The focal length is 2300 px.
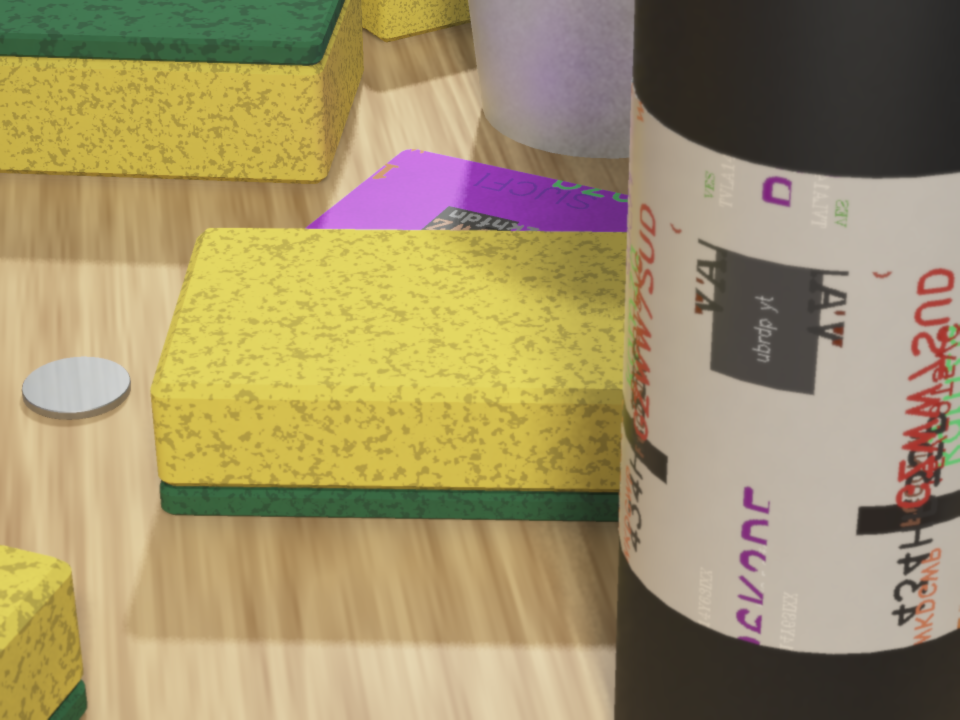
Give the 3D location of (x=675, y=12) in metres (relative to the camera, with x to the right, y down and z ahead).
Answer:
(0.025, -0.044, 0.294)

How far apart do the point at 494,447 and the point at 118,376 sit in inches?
3.66

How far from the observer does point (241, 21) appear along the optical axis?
541mm

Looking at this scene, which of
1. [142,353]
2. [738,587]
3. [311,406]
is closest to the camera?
[738,587]

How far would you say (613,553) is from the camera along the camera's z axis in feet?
1.371

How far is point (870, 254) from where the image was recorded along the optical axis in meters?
0.295

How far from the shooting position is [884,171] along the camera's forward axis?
0.948 ft

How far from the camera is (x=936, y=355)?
0.304m

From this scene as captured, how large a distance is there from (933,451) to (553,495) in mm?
122

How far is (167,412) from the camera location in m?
0.417

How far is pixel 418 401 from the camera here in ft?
1.357

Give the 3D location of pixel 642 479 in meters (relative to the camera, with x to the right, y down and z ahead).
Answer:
(0.024, 0.017, 0.334)

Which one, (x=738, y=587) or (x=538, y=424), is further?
(x=538, y=424)

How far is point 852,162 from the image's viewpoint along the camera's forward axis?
0.289 meters

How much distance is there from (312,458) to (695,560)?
111mm

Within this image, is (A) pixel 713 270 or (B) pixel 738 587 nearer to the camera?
(A) pixel 713 270

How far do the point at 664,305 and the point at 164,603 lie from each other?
131 millimetres
